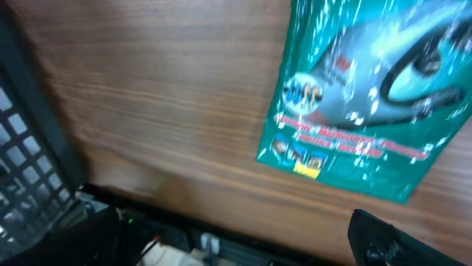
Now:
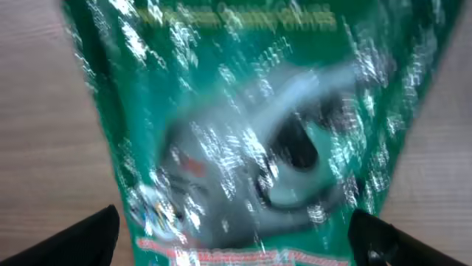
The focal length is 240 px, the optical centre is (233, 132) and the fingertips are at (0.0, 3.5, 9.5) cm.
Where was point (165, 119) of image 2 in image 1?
[339, 27]
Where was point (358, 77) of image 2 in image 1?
out of view
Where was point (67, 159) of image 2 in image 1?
[244, 52]
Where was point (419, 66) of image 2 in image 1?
out of view
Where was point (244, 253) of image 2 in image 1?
[352, 134]
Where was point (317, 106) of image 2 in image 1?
[456, 27]
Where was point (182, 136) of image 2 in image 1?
[345, 40]
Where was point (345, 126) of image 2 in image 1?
[465, 47]
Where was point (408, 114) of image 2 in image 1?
out of view
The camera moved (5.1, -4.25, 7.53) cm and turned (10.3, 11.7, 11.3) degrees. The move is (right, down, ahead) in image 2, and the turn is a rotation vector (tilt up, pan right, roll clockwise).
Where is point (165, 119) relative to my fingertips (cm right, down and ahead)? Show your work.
Same point in image 1: (339, 27)
Lens distortion: small
With the camera's turn undone = (339, 27) rotated by (-10.3, -11.7, -11.3) degrees = (265, 68)
Shift in x = 265 - 165 = 100 px
Pixels from centre = 265 - 233 = 32 px
Depth = (focal length · move right - pixels from centre · move ahead) / shift = (240 · 5.1 - 32 · 7.53) / 100 = (1224 - 240.96) / 100 = 983.04 / 100 = 9.8 cm
Right of the camera = (x - centre x) · depth / focal length = (165 - 233) · 9.8 / 240 = -2.8 cm
Down from the camera = (y - centre y) · depth / focal length = (119 - 132) · 9.8 / 240 = -0.5 cm
Offset = (right, down, depth) - fingertips = (-2.8, -0.5, 9.8) - (0.0, 3.5, 9.5) = (-2.8, -4.0, 0.3) cm
Is that point where the fingertips would close? no
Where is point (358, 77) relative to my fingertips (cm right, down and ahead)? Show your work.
Same point in image 1: out of view, so can't triangulate
Estimated depth ≈ 8.6 cm
Right of the camera = (x - centre x) · depth / focal length = (358 - 233) · 8.6 / 240 = 4.5 cm
Down from the camera = (y - centre y) · depth / focal length = (77 - 132) · 8.6 / 240 = -2.0 cm
Offset = (right, down, depth) - fingertips = (4.5, -2.0, 8.6) - (0.0, 3.5, 9.5) = (4.5, -5.5, -0.9) cm
Is that point where the fingertips would close? no
